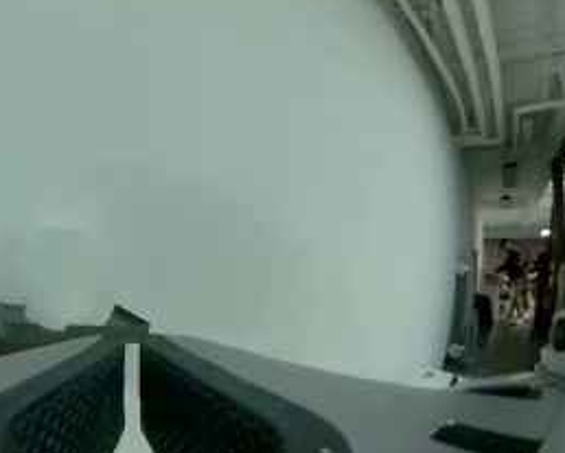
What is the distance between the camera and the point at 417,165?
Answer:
Approximately 192.9 cm.
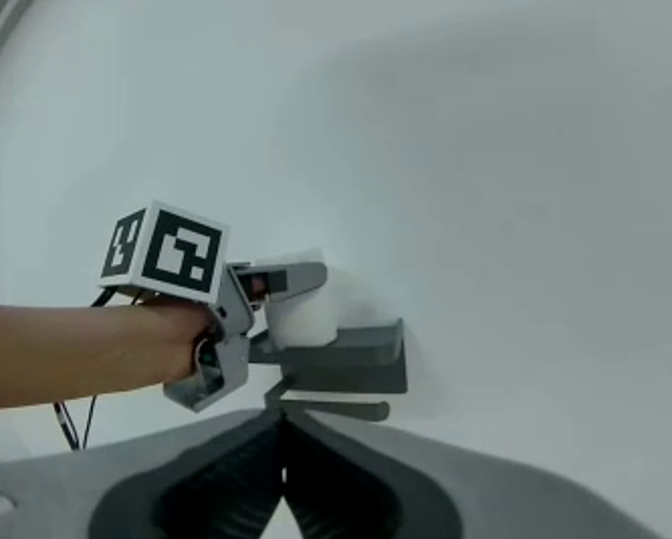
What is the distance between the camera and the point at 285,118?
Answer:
Approximately 38.0 cm.
